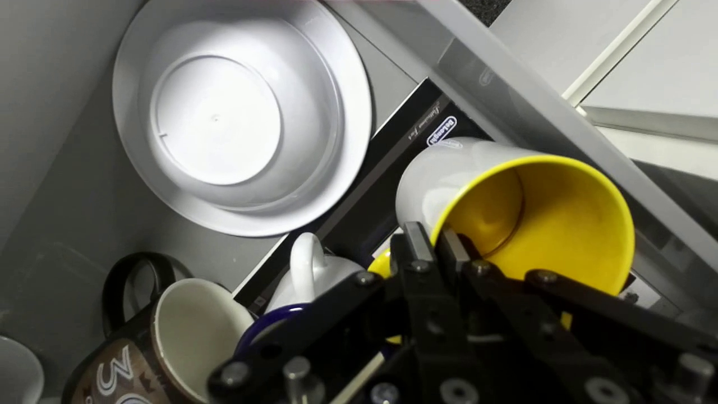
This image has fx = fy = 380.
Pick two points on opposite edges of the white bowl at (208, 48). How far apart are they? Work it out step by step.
Actual span ~ 16.6 cm
Edge pixels: (115, 118), (371, 118)
Span in pixels = 371 - 115 = 256 px
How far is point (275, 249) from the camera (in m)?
0.276
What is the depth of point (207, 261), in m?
0.282
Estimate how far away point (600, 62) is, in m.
0.287
